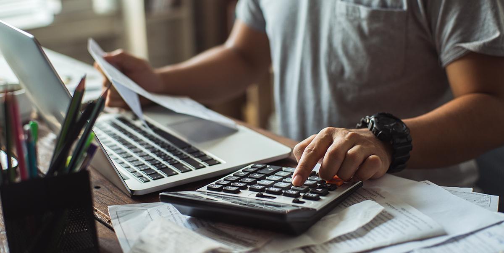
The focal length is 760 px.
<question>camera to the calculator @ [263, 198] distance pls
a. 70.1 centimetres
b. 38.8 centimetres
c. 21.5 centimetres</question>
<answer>a</answer>
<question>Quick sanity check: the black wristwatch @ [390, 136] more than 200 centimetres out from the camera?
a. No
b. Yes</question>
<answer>a</answer>
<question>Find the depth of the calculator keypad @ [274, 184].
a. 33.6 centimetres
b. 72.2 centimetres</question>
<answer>b</answer>
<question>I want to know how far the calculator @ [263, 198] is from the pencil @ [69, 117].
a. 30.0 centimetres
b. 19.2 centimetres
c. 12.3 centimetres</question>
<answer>b</answer>
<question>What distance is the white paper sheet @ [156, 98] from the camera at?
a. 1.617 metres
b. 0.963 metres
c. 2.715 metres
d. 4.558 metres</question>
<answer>b</answer>
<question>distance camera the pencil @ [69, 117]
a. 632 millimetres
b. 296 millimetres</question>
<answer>a</answer>
